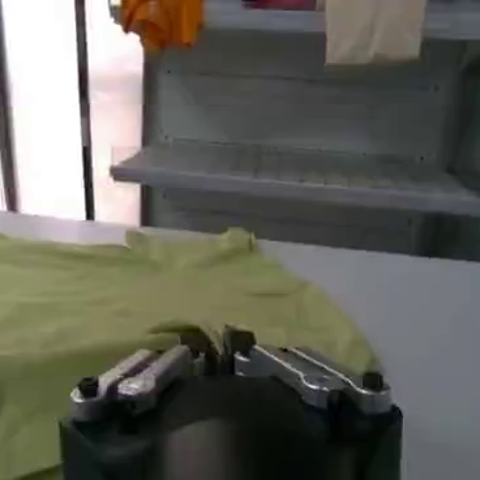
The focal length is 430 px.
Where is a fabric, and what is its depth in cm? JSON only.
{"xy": [373, 28], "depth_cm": 87.7}
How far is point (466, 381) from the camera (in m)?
0.296
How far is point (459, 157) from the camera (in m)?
1.236
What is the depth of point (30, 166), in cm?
180.2
